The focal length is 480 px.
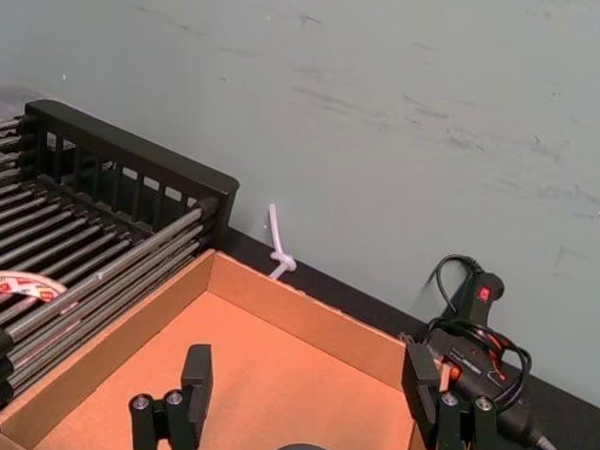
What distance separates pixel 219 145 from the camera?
1.587ft

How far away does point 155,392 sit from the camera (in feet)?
0.98

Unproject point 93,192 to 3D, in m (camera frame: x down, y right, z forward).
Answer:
(-0.029, -0.187, 0.428)

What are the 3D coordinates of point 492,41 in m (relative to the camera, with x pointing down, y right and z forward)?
(-0.138, 0.145, 0.355)

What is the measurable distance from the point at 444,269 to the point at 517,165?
11.1 cm

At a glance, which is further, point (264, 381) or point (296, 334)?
point (296, 334)

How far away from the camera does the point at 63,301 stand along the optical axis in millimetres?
241

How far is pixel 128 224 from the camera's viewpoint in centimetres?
42.1

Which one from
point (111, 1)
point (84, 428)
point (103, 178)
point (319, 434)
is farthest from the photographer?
point (111, 1)

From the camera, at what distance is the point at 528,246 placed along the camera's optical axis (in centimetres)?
39.7

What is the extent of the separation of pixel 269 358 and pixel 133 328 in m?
0.10

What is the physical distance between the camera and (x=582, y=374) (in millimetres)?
416

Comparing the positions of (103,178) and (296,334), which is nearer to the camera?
(296,334)

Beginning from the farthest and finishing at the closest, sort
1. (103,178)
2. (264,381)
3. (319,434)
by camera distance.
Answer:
1. (103,178)
2. (264,381)
3. (319,434)

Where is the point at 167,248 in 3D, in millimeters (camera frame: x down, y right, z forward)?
(16, -92, 329)

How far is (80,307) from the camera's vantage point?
258 mm

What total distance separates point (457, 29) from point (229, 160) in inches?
9.61

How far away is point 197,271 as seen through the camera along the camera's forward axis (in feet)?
1.21

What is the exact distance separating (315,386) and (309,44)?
0.28 meters

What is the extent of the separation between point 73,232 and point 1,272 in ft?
0.31

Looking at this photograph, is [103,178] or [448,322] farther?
[103,178]

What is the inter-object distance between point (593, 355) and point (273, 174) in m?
0.32

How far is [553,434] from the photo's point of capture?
1.197ft
